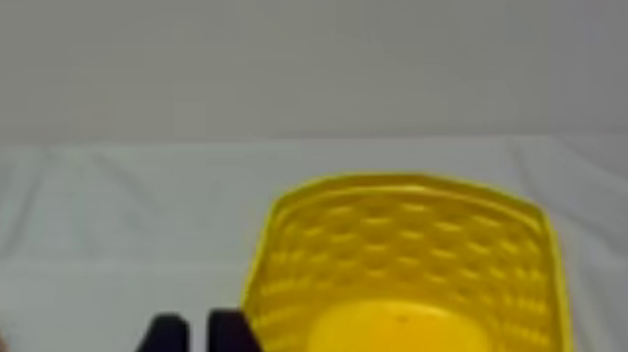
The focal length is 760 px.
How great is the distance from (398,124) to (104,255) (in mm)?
303

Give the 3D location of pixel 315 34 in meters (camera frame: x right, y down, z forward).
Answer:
(0.002, -0.126, 0.674)

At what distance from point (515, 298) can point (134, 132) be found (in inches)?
15.86

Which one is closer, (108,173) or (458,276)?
(458,276)

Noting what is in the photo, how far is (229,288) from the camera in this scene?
21.60 inches

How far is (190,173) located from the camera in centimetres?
67.2

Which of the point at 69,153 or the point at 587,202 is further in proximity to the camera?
the point at 69,153

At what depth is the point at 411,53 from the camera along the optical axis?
2.257ft

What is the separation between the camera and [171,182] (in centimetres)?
65.9

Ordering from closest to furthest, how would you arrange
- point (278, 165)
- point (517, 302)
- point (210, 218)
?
point (517, 302) < point (210, 218) < point (278, 165)

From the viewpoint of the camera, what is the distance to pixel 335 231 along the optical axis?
50.4 centimetres

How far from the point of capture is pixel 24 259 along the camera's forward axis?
571 mm

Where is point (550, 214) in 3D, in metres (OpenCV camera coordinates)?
(0.201, 0.032, 0.625)

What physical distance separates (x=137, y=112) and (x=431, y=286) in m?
0.336

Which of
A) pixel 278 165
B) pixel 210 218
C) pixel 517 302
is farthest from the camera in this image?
pixel 278 165

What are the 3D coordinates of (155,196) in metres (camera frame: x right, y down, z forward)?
(-0.135, 0.018, 0.643)

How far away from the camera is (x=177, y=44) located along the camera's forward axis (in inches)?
26.48

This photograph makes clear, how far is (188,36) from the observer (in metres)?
0.668

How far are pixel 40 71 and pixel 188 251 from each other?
0.795 ft

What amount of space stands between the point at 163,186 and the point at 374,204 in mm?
233

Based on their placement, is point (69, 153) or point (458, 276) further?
point (69, 153)

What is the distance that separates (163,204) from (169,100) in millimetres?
114

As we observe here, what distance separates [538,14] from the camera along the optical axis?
0.673 metres
